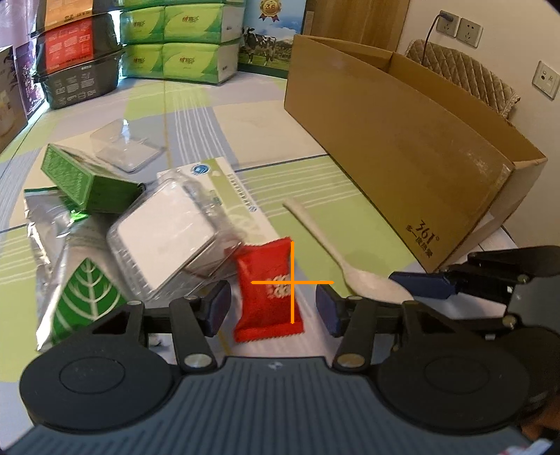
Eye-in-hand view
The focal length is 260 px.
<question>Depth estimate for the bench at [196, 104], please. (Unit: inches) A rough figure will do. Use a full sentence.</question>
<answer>The distance between the camera and the bench at [196, 104] comes out to 15 in.</answer>
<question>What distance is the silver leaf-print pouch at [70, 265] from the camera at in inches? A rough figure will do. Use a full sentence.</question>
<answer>The distance between the camera and the silver leaf-print pouch at [70, 265] comes out to 5 in.</answer>
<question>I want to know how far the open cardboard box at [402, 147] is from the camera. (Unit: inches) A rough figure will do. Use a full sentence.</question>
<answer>Measured from the camera, the open cardboard box at [402, 147] is 8 in away.</answer>
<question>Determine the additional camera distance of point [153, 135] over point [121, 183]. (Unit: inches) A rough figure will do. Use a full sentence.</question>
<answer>Compared with point [121, 183], point [153, 135] is farther from the lens by 4 in.</answer>
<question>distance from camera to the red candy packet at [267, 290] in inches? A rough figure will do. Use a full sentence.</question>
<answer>Measured from the camera, the red candy packet at [267, 290] is 6 in away.</answer>
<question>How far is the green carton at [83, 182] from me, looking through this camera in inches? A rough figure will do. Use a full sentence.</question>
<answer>The picture puts the green carton at [83, 182] at a depth of 6 in.</answer>
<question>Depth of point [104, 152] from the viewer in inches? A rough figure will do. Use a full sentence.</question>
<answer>The depth of point [104, 152] is 11 in.</answer>
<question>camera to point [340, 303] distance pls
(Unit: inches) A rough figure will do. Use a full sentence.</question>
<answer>From the lens, point [340, 303] is about 4 in away.</answer>
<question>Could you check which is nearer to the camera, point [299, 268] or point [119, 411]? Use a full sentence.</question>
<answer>Between point [299, 268] and point [119, 411], the one that comes first in depth is point [119, 411].</answer>
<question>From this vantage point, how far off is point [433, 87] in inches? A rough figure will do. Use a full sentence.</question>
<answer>From the viewpoint of this photo, point [433, 87] is 13 in away.</answer>
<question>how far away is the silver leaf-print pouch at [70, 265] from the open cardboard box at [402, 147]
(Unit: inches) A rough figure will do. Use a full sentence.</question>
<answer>The open cardboard box at [402, 147] and the silver leaf-print pouch at [70, 265] sit about 11 in from each other.</answer>
